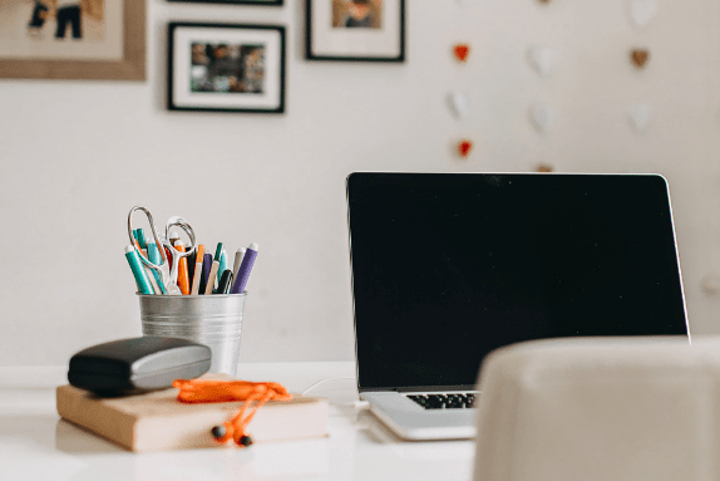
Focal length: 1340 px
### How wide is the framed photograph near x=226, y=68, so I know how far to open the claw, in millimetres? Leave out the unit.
219

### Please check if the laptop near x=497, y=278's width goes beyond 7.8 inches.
yes

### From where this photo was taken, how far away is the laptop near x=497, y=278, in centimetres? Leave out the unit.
155.7

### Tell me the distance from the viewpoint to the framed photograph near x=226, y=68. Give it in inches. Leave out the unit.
97.7

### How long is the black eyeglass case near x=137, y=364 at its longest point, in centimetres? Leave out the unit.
14.0

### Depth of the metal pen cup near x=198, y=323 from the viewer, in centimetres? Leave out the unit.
148.2

